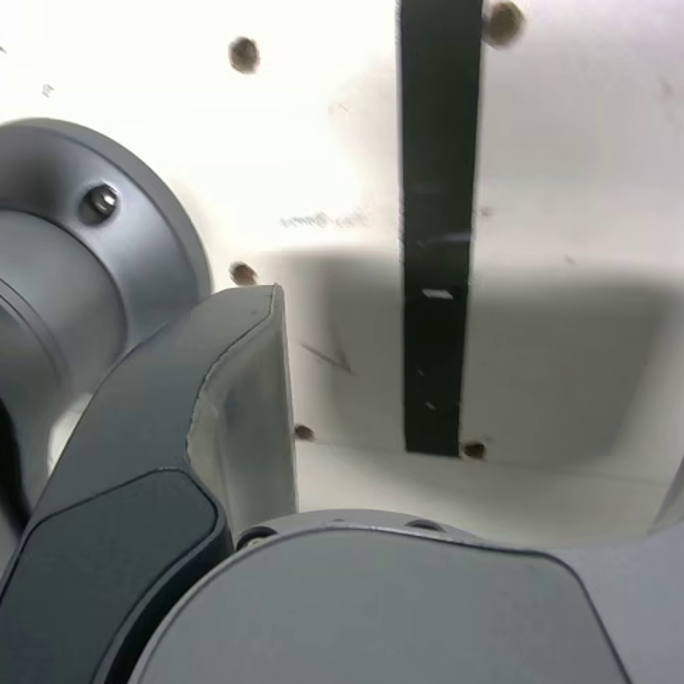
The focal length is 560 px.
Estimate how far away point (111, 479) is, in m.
0.074
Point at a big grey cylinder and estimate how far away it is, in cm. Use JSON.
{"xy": [40, 272], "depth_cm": 15.5}
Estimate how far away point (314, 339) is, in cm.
19.3
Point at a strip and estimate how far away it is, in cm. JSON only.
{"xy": [438, 214], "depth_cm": 15.6}
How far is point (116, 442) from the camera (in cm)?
8.0
